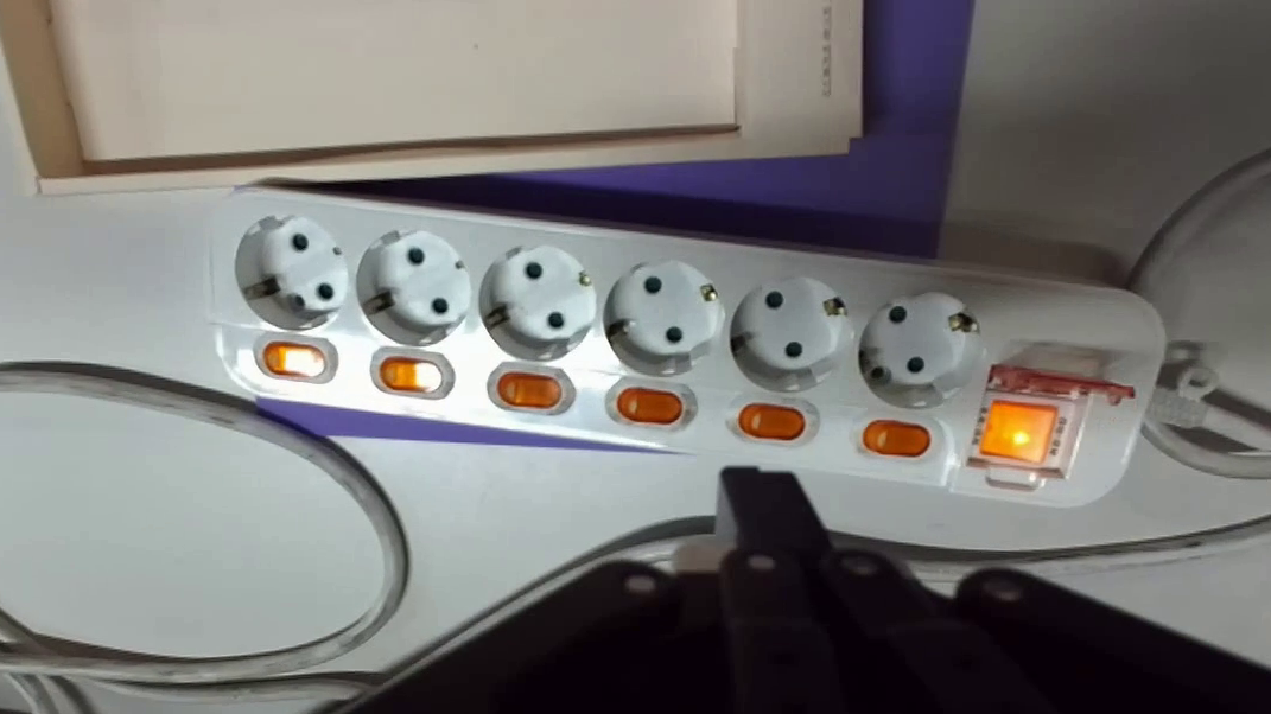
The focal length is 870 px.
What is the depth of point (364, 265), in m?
0.294
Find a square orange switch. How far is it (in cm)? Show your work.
Position in the image: (1021, 422)
Endpoints: (986, 425), (1051, 436)
Size in the image = sqrt((1051 - 986)^2 + (436 - 425)^2) = 66 px
Real size ≈ 2.1 cm
Distance = focal length * real size / size in the image = 870 * 2.1 / 66 = 27.7 cm
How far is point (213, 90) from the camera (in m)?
0.312
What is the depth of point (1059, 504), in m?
0.296
